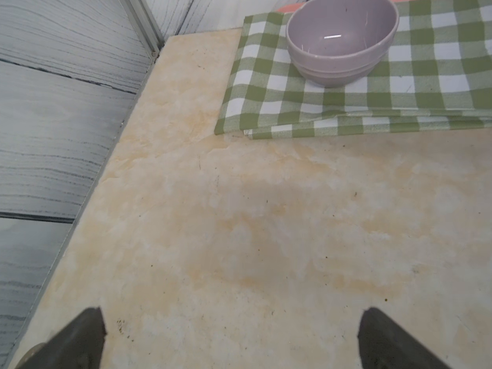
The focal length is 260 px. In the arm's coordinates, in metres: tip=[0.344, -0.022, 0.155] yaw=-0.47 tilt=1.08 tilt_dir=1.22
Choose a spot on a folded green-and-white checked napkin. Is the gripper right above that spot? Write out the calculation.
Folded green-and-white checked napkin: at (407, 80)
Spot straight below the gripper: (261, 334)
Gap right in the picture: about 0.178 m
Gap up in the picture: about 0.214 m
Picture right, in the arm's axes = (cos(yaw), sin(yaw)) = (cos(-0.47), sin(-0.47)) = (0.892, -0.453)
Picture up, in the arm's axes = (-sin(yaw), cos(yaw)) = (0.453, 0.892)
Move = gap right * picture right + gap up * picture up = 0.178 * (0.892, -0.453) + 0.214 * (0.453, 0.892) = (0.256, 0.110) m
Target = tip + move = (0.344, -0.022) + (0.256, 0.110) = (0.600, 0.088) m
Distance to move = sqrt(0.256^2 + 0.110^2) = 0.279 m
Lined up (within 0.02 m)? 0.279 >= 0.02, so no
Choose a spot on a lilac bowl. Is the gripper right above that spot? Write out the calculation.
Lilac bowl: at (342, 36)
Spot straight below the gripper: (261, 334)
Gap right in the picture: about 0.129 m
Gap up in the picture: about 0.285 m
Picture right, in the arm's axes = (cos(yaw), sin(yaw)) = (cos(-0.47), sin(-0.47)) = (0.892, -0.453)
Picture up, in the arm's axes = (-sin(yaw), cos(yaw)) = (0.453, 0.892)
Move = gap right * picture right + gap up * picture up = 0.129 * (0.892, -0.453) + 0.285 * (0.453, 0.892) = (0.244, 0.196) m
Target = tip + move = (0.344, -0.022) + (0.244, 0.196) = (0.588, 0.174) m
Distance to move = sqrt(0.244^2 + 0.196^2) = 0.313 m
Lined up (within 0.02 m)? 0.313 >= 0.02, so no
